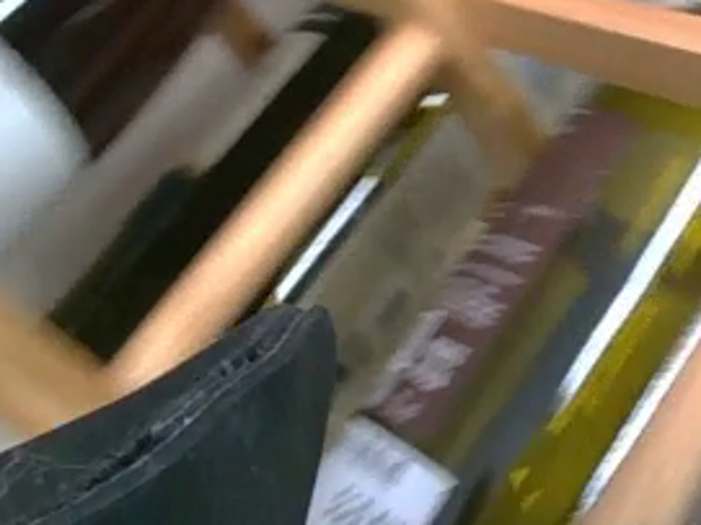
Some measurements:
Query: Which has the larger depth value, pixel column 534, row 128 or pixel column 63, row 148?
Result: pixel column 534, row 128
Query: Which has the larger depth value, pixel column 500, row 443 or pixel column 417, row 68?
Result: pixel column 417, row 68
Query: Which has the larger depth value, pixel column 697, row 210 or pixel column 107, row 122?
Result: pixel column 107, row 122
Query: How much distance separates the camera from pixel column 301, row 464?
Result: around 14 centimetres
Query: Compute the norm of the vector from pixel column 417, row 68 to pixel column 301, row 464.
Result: around 13 centimetres
